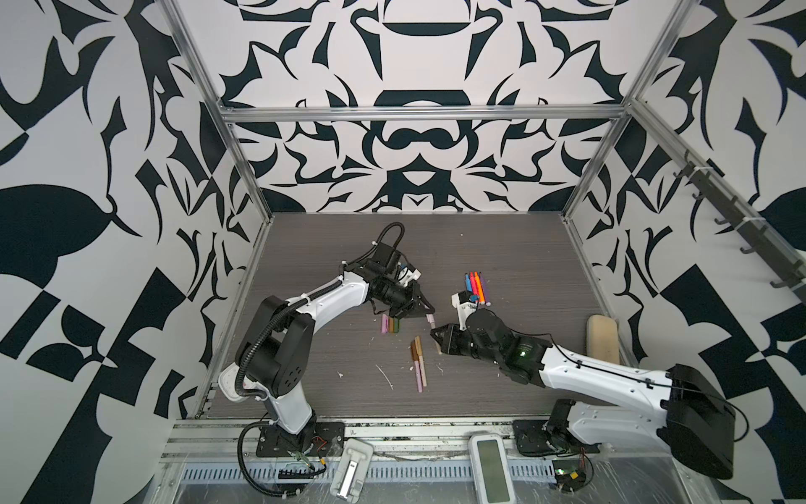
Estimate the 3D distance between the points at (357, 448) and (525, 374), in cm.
42.5
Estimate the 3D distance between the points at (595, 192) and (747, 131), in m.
0.506
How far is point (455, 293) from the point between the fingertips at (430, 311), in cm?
11.0
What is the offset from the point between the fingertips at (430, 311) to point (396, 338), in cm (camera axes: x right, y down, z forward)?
-9.1, 9.3, 7.8
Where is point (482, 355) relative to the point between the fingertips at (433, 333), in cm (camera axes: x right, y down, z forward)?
8.9, 0.7, -14.3
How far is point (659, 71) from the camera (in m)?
0.840
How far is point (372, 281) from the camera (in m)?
0.664
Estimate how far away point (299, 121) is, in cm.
99.0
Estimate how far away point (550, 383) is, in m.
0.558
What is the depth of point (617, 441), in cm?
56.0
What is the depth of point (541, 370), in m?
0.555
